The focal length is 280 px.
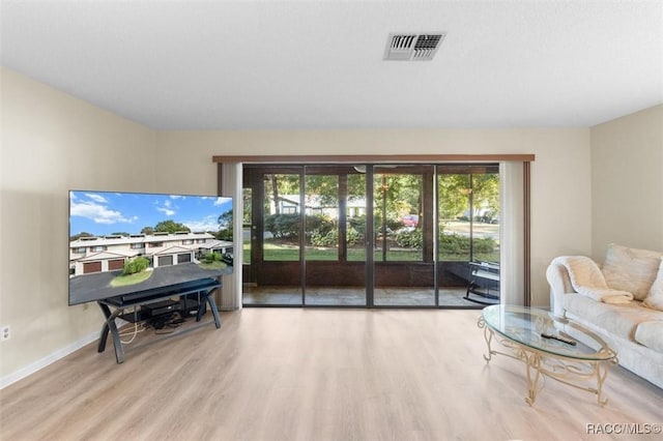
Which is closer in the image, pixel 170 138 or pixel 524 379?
pixel 524 379

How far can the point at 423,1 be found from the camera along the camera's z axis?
150 centimetres

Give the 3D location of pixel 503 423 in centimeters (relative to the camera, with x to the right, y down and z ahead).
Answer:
(112, 133, 180)

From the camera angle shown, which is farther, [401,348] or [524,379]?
[401,348]

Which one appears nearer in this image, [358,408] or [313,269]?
[358,408]

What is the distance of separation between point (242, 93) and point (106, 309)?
246 centimetres

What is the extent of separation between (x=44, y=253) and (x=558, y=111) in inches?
211

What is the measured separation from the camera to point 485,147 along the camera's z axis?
12.2 feet

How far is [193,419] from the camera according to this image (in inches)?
72.9

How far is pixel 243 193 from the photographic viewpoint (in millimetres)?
4168

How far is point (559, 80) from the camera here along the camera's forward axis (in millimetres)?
2365

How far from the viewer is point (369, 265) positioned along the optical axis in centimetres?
398

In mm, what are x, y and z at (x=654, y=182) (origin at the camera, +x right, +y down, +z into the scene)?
(3509, -411, 3008)

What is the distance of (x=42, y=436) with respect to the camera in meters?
1.72

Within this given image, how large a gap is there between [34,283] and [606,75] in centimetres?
513

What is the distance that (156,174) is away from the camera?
388 centimetres

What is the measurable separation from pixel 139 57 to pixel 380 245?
3.40m

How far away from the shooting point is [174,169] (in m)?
3.87

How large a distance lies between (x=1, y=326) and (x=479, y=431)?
3.57 meters

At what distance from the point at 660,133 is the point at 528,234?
159cm

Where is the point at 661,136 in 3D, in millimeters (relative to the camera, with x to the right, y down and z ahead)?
(3479, -890, 2916)

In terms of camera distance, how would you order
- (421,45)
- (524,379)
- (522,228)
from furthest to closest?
(522,228)
(524,379)
(421,45)

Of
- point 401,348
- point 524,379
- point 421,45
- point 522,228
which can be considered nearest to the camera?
point 421,45
